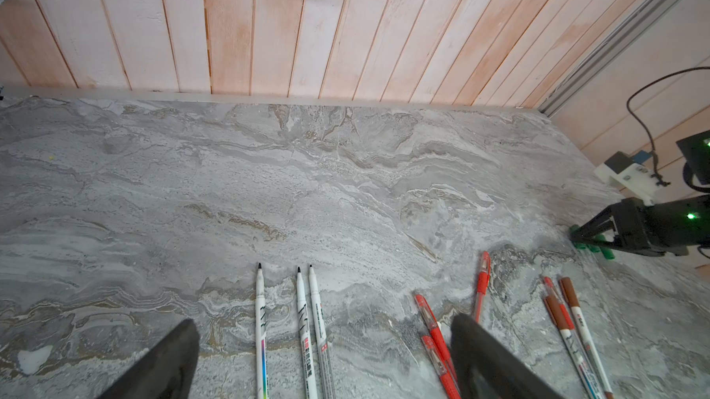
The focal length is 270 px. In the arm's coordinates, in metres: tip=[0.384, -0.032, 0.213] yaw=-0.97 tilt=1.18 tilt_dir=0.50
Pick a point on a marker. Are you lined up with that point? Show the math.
Marker: at (325, 359)
Where the gripper would land if lowered vertically: (274, 380)
Offset right in the image ≈ 0.047 m
Offset up in the image ≈ 0.015 m
Image right, in the arm's axes = (cos(yaw), sin(yaw)) = (cos(-0.97), sin(-0.97)) = (0.565, -0.825)
Image up, in the arm's axes = (-sin(yaw), cos(yaw)) = (0.825, 0.565)
Move = offset right × image right + offset up × image up = 0.047 × (0.565, -0.825) + 0.015 × (0.825, 0.565) = (0.039, -0.030) m
Target = tip + move = (0.384, -0.032) + (0.039, -0.030) = (0.423, -0.062) m
Distance to move = √(0.039² + (-0.030)²) = 0.049 m
Lined up (within 0.02 m)? 0.049 ≥ 0.02, so no
